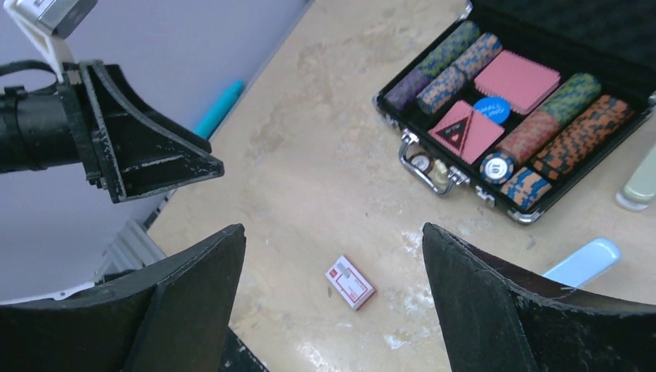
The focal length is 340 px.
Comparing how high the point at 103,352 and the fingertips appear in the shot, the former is lower.
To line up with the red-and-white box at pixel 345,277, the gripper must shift right.
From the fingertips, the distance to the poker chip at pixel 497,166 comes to 35.6 cm.
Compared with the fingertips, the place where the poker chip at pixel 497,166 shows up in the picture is higher.
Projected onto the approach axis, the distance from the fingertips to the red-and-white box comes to 15.4 cm.
